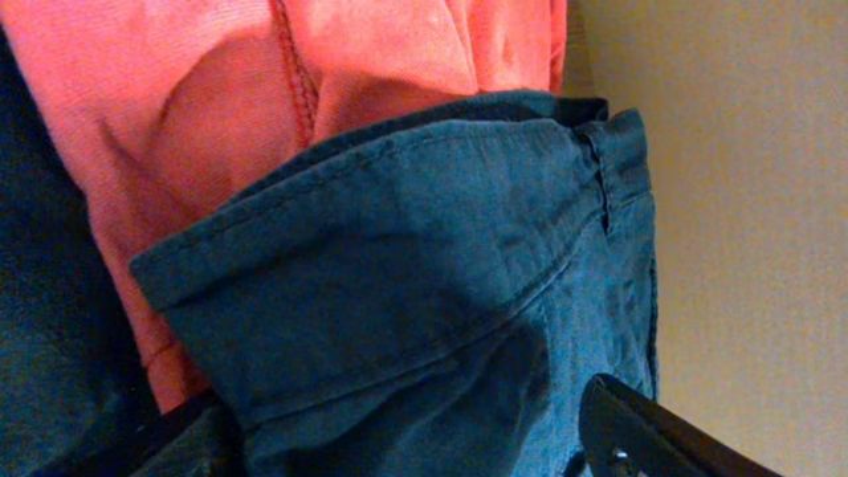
- tool tip to the blue cloth at (402, 300): 2.3 centimeters
